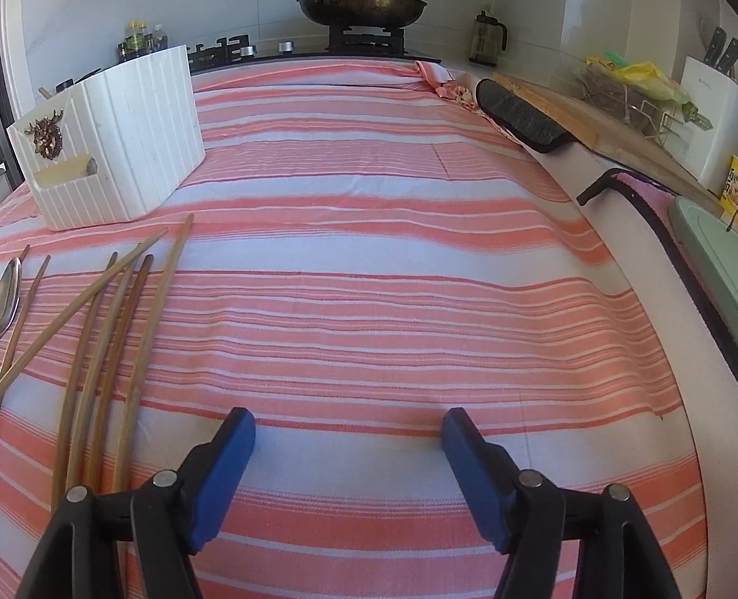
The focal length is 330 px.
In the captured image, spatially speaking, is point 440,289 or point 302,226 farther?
point 302,226

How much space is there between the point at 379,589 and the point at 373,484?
0.039 meters

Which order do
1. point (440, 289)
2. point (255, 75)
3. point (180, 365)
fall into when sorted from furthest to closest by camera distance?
point (255, 75), point (440, 289), point (180, 365)

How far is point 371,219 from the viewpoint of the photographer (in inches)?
8.02

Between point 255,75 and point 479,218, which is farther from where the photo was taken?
point 255,75

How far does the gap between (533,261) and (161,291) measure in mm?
212

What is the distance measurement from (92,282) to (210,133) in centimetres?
25.8

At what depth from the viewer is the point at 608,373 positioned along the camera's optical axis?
4.95 inches

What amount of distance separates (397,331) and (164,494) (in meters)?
0.113

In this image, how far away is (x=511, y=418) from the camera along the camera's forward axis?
11.9cm

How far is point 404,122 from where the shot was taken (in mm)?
354

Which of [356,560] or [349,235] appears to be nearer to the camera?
[356,560]

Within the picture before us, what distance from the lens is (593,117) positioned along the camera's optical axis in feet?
0.882

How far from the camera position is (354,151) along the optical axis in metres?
0.276

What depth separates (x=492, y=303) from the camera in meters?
0.161

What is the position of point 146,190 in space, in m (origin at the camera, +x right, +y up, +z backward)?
(-0.169, 0.088, -0.203)

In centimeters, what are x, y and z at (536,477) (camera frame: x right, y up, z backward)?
(4.4, -4.5, -6.8)

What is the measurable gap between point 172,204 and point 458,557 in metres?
0.281

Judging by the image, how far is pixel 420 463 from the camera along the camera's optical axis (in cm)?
10.7

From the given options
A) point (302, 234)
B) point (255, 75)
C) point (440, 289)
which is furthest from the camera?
point (255, 75)

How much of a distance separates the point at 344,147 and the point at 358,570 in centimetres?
30.6

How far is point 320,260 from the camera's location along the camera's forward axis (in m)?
0.176

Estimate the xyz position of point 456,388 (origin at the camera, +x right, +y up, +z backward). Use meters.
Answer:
(0.036, -0.036, -0.128)
